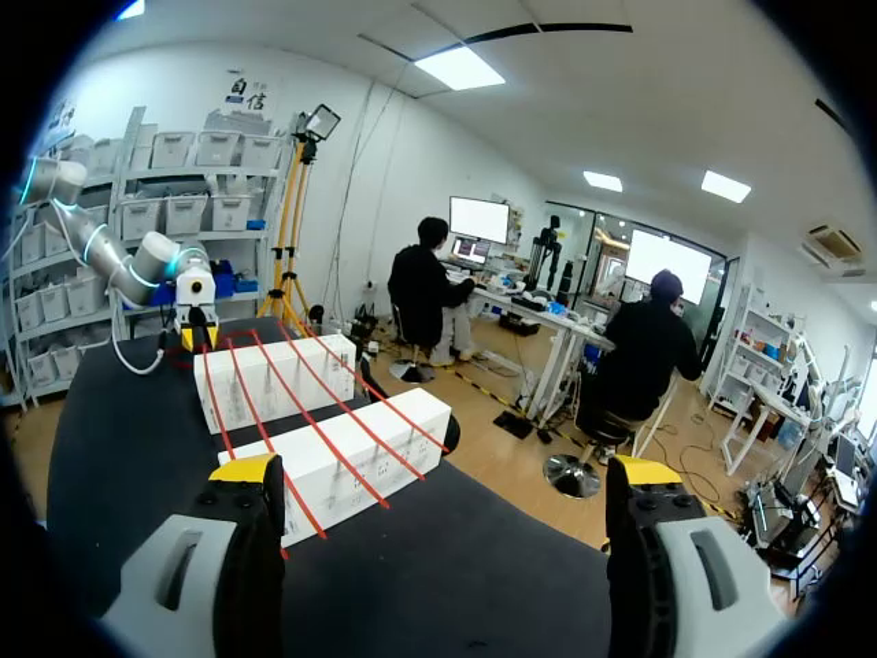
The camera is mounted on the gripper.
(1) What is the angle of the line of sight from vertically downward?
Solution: around 71°
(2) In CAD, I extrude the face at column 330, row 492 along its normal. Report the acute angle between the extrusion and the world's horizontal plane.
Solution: around 1°
